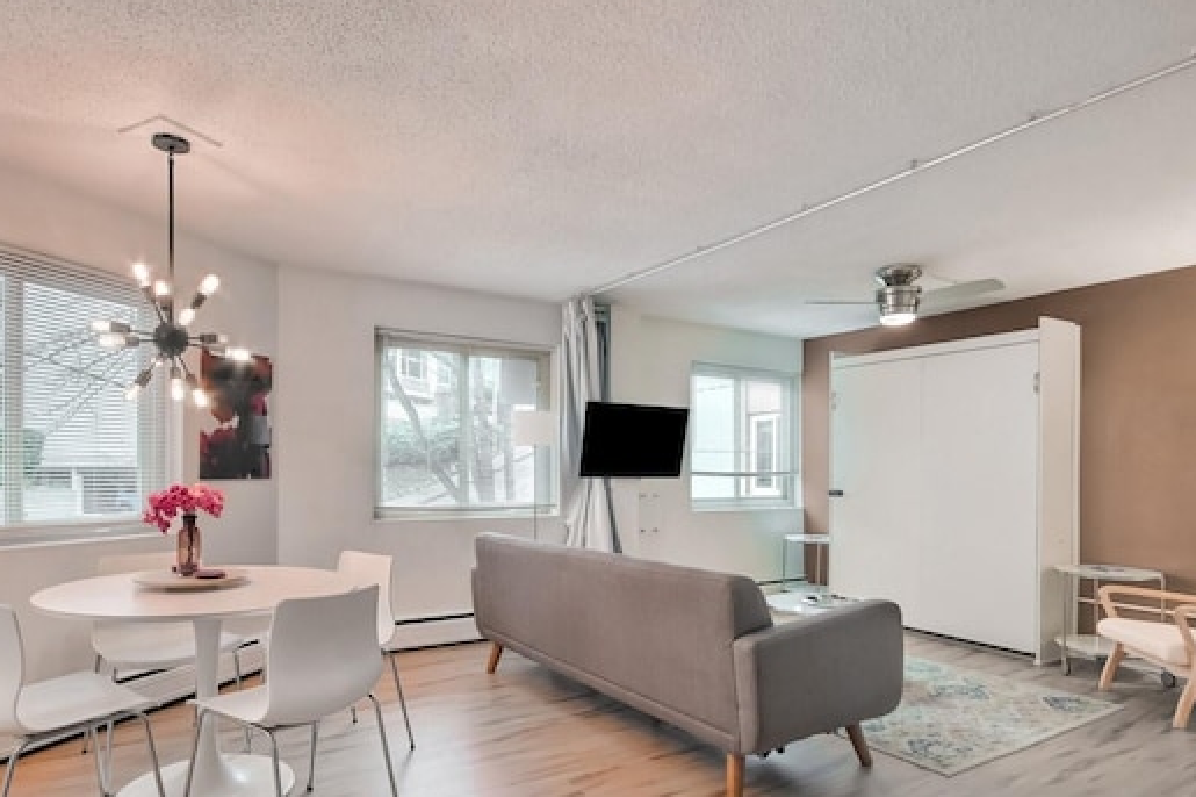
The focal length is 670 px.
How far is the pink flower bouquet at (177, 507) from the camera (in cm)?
256.9
